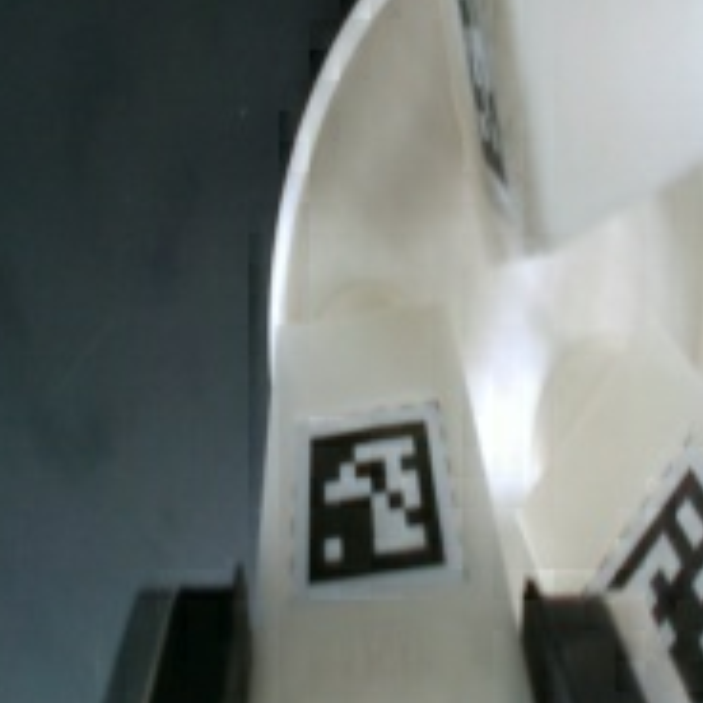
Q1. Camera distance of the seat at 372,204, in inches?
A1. Roughly 5.8 in.

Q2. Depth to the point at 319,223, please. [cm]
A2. Roughly 14.3 cm.

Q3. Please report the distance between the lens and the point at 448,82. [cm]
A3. Roughly 14.1 cm.

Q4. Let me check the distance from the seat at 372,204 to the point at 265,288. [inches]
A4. Roughly 1.2 in.

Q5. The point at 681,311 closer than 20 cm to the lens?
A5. Yes.

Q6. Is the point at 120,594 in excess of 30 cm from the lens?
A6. No.

